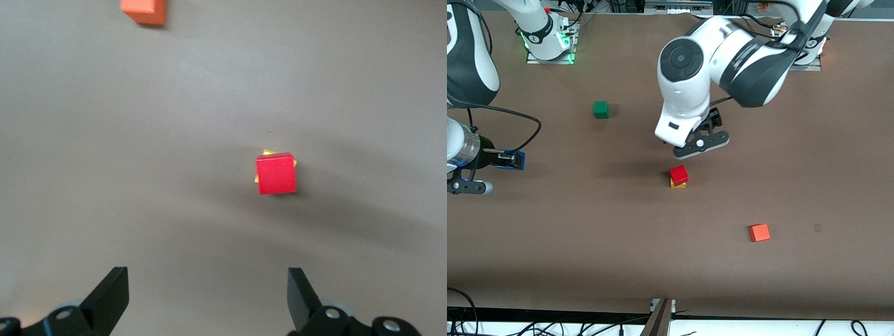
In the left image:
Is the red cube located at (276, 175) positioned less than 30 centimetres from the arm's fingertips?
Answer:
Yes
